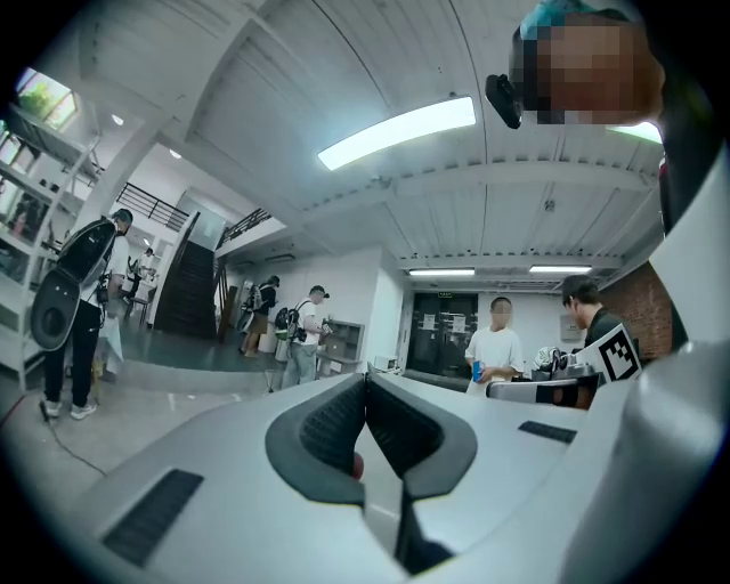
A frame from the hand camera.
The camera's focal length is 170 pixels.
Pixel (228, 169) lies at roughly 1.67 m from the camera.
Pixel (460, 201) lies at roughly 1.99 m from the camera.
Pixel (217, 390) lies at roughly 1.68 m from the camera.
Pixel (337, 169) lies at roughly 1.86 m from the camera.
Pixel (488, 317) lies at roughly 4.31 m from the camera.
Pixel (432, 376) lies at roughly 4.58 m from the camera.
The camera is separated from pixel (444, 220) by 2.44 m.
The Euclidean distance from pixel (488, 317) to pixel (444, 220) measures 3.55 m.
